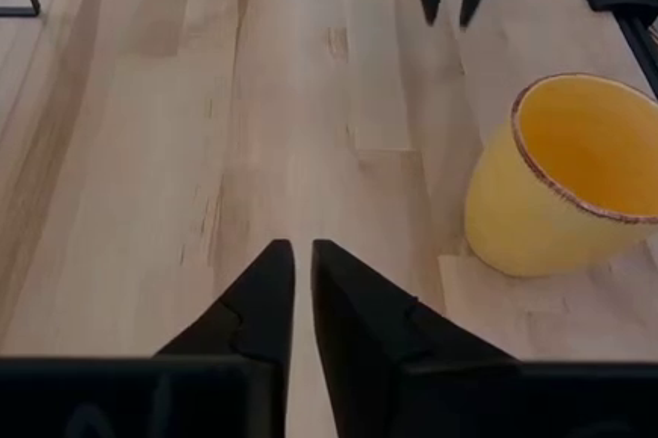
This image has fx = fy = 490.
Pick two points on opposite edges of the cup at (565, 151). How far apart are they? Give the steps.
Real size: about 9.1 cm
Edge pixels: (534, 84), (613, 254)
Apparent size = sqrt((613 - 534)^2 + (254 - 84)^2) = 187 px
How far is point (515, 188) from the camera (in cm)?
23.8
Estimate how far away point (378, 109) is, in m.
0.37
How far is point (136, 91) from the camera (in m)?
0.38
